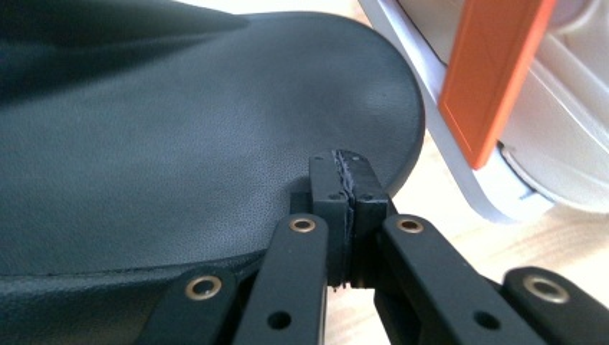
Am I right that the spot at <293, 16> is closer to the camera than the spot at <253, 236>, or not?
No.
Let me know the depth of the spot at <302, 173>.
12.1 cm.
Between the spot at <144, 237> and the spot at <230, 30>, how much farther out is the latter?
5.0 cm.
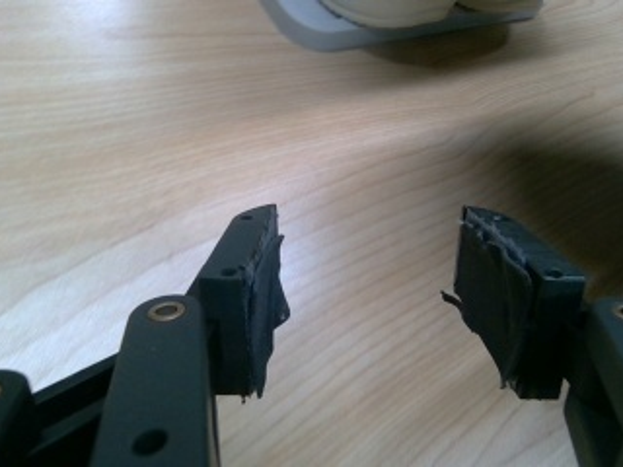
Am I right that the spot at <302, 39> is closer to the camera than the spot at <94, 222>, or not?
No.
Let me know the depth of the spot at <308, 349>.
15.0 cm.
Between the spot at <65, 187> and the spot at <248, 109>, how much farther out is the latter?
4.1 cm.
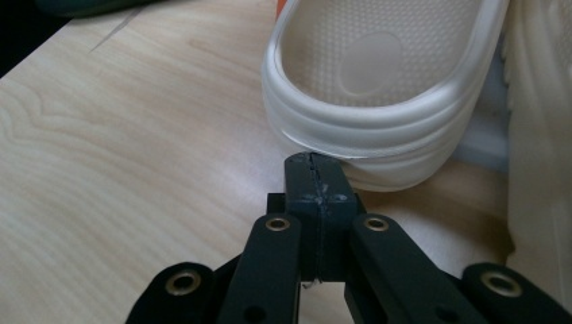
Am I right that the spot at <304, 101> is closer to the camera than the spot at <406, 188>, or not?
Yes.
Let me know the depth of the spot at <305, 53>.
12.9 cm.
Between the spot at <489, 208> and the spot at <203, 151>, how much farther out is the latter?
5.0 cm.
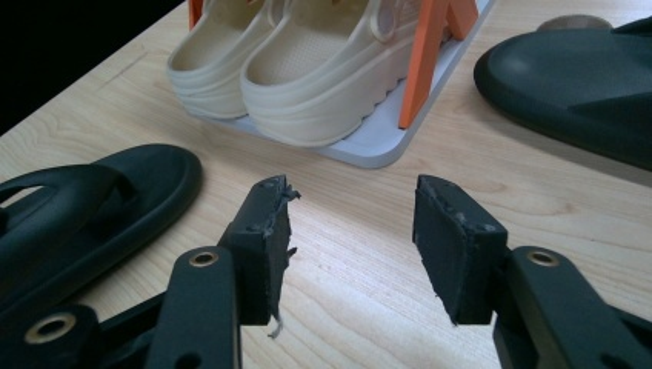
Am I right that the spot at <560, 136> is closer to the camera than the spot at <465, 76>, or not?
Yes.
Let me know the depth of the spot at <465, 348>.
15.2 cm.
Between the spot at <429, 337> and the spot at <89, 125>, how much farther out is the latter?
22.2 cm.
